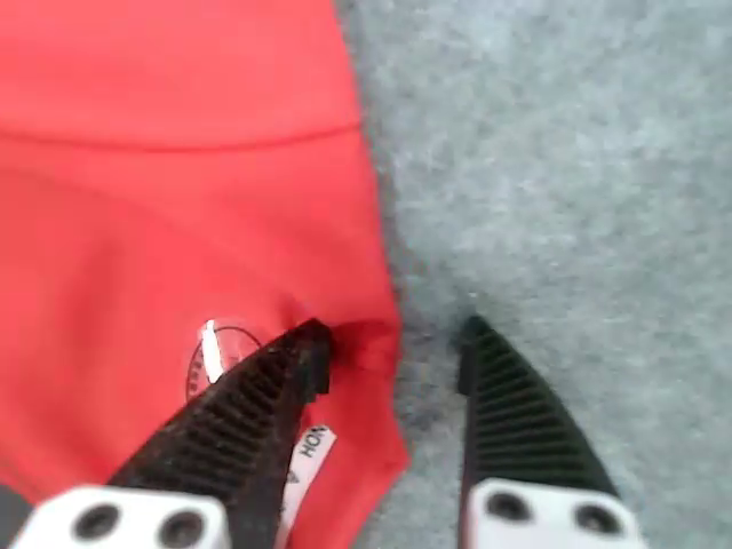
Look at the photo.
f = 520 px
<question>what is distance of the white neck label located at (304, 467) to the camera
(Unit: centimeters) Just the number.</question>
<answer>13.3</answer>
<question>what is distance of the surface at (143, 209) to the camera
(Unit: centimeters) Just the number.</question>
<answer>10.4</answer>
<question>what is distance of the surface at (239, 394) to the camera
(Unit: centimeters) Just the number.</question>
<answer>10.0</answer>
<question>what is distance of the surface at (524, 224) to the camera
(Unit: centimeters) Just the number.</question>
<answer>10.4</answer>
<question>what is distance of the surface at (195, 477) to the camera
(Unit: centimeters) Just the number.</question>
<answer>8.3</answer>
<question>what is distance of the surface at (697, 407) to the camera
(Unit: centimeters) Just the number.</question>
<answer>12.5</answer>
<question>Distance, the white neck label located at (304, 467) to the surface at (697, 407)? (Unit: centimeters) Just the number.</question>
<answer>9.7</answer>
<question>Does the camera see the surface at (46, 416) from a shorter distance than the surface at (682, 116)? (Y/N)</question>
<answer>N</answer>
